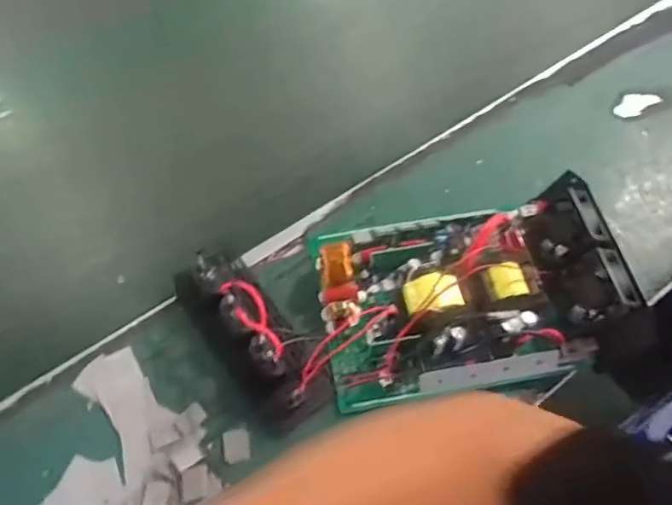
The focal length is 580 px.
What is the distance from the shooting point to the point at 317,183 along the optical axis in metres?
1.19

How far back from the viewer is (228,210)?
4.036 feet

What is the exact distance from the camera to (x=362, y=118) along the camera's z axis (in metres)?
1.13

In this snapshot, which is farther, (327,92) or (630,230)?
(327,92)

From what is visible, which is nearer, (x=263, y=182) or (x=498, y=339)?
(x=498, y=339)

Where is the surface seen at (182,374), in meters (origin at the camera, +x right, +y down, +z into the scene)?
(-0.140, 0.111, 0.532)

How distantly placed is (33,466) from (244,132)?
83.8 centimetres

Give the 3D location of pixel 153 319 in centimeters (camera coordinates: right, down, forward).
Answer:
(-17.1, 6.3, 54.6)

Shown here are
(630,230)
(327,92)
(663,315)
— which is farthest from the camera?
(327,92)

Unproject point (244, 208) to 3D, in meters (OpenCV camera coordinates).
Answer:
(-0.196, -0.094, 1.238)

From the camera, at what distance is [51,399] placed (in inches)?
20.36

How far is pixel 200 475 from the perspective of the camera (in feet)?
1.58

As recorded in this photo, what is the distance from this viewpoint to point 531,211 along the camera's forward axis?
59.7 centimetres

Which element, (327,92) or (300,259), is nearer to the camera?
(300,259)

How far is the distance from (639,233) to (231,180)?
0.82m

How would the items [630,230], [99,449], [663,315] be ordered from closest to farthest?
[99,449] → [630,230] → [663,315]

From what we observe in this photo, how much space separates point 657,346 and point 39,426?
1.00 metres

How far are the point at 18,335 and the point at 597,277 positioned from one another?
611 mm

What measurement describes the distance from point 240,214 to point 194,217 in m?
0.10

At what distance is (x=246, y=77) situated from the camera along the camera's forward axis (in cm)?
118.3

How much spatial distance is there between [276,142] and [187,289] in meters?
0.70

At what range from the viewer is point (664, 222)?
2.021 ft

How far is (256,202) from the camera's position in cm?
123.3
